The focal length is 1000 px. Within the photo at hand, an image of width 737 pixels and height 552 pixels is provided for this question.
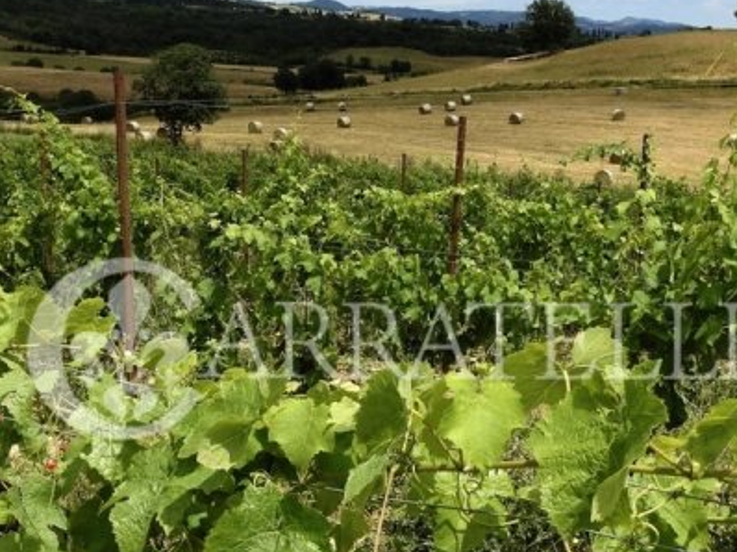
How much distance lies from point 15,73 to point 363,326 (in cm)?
4583

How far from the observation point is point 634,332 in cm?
520

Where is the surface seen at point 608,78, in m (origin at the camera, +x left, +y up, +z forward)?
(-9.38, 7.62, 39.75)

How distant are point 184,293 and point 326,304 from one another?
3.43 ft

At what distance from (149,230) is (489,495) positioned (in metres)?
7.06

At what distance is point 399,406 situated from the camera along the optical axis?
4.58ft

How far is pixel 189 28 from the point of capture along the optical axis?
76.3 metres

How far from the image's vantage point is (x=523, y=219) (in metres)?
8.35

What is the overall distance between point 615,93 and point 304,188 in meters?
31.4

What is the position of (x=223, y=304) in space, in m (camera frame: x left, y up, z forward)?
(0.96, -0.20, 6.68)

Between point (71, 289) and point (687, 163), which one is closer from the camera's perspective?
point (71, 289)

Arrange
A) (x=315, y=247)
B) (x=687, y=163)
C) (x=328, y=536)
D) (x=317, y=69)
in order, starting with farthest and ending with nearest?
(x=317, y=69), (x=687, y=163), (x=315, y=247), (x=328, y=536)

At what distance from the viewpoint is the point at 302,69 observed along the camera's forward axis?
5454cm

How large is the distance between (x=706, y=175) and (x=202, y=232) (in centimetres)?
467

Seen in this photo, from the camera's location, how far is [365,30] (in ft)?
244

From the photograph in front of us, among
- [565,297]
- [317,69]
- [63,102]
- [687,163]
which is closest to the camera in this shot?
[565,297]

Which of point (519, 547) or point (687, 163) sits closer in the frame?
point (519, 547)

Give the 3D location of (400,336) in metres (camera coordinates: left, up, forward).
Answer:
(-0.24, -0.45, 7.39)

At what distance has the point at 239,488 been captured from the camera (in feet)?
5.04

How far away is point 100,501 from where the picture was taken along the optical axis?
1739 millimetres

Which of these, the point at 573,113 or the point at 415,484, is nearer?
the point at 415,484

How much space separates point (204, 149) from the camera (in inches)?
1114

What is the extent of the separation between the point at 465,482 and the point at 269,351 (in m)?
5.28
